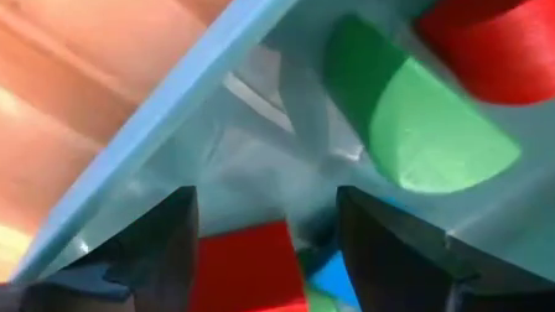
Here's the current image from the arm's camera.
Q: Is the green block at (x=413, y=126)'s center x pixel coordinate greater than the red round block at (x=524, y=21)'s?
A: no
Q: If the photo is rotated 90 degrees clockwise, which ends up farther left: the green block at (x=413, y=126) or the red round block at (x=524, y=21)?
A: the green block
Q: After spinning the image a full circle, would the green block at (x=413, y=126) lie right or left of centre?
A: right
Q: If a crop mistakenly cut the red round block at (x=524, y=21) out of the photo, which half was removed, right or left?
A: right
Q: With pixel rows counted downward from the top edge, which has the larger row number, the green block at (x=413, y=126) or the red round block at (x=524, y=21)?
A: the green block
